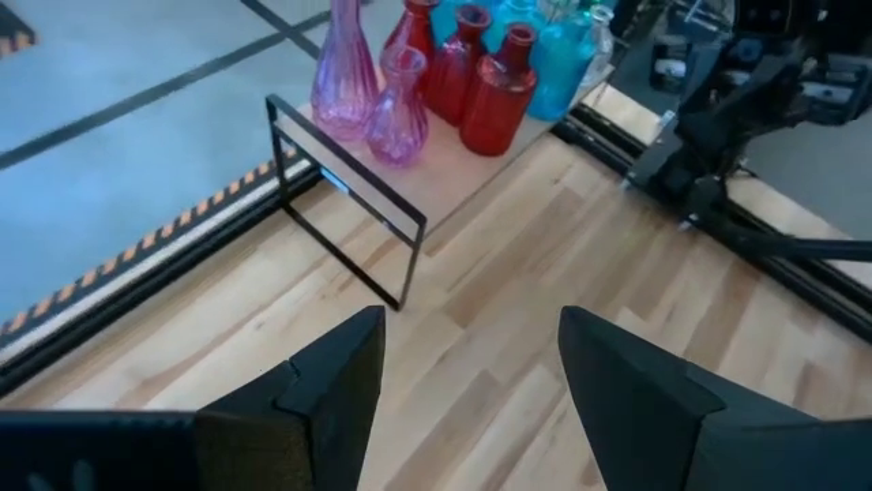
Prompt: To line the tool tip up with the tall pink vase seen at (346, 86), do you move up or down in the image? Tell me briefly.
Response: Up, in the camera frame.

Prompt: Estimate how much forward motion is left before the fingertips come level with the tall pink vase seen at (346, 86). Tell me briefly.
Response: 339 millimetres.

